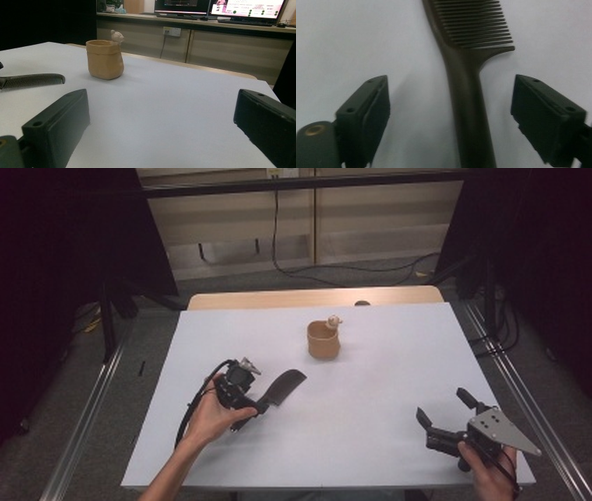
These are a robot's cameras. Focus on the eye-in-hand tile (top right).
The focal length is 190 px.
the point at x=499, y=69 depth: 12.9 centimeters
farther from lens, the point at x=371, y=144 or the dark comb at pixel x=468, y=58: the dark comb at pixel x=468, y=58
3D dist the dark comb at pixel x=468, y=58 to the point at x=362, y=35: 7.2 centimeters
